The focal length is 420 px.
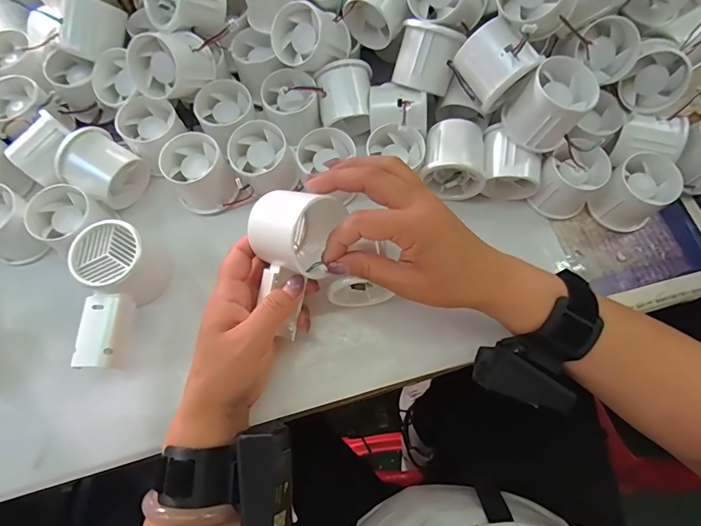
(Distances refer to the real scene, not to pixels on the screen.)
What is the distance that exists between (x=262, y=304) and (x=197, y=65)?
0.745 ft

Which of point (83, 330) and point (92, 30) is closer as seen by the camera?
point (83, 330)

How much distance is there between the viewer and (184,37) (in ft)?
1.231

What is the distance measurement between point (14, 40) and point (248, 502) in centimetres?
47.0

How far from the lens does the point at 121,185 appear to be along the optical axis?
1.266 feet

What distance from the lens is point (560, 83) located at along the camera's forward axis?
1.099 feet

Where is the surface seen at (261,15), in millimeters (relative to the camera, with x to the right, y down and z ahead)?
(-82, -226, 385)

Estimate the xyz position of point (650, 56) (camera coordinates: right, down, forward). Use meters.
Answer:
(0.256, -0.176, 0.359)

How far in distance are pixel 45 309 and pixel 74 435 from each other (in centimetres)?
10.9

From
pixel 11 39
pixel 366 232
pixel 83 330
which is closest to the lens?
pixel 366 232

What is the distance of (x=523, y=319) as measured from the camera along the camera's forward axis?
0.287 meters

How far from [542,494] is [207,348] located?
0.411m

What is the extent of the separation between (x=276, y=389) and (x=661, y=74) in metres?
0.420

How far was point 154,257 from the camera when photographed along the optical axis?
1.227 ft

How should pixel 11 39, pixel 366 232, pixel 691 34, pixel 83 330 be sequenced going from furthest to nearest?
pixel 11 39 > pixel 691 34 > pixel 83 330 > pixel 366 232

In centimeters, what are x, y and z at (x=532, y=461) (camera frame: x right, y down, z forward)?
(20.8, 22.7, 48.3)

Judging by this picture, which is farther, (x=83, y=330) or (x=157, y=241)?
(x=157, y=241)

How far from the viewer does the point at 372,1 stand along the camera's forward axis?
0.353 m

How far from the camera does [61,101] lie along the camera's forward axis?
0.406 m

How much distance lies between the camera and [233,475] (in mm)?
274

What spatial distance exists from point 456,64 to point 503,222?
14.6 cm

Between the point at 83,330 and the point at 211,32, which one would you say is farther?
the point at 211,32

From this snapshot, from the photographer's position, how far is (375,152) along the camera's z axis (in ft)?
1.256
